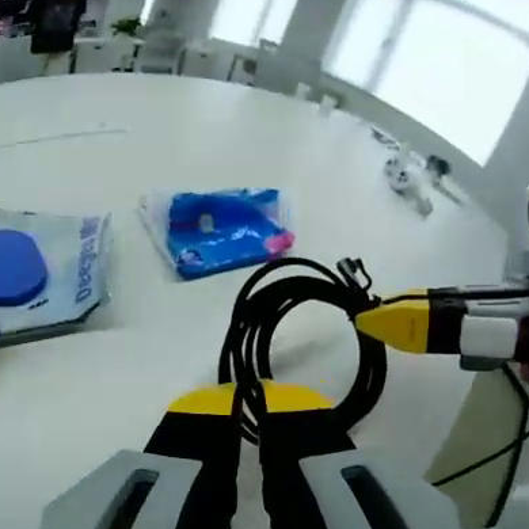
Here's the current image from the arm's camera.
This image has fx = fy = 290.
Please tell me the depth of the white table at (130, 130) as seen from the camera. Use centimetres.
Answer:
Somewhere near 41.6 centimetres.
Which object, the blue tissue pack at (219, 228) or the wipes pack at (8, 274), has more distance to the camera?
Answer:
The blue tissue pack lies farther out.
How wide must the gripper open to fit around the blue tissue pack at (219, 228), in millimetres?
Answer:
roughly 76 millimetres
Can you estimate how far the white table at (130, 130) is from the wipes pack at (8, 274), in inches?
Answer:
13.4 inches or so.
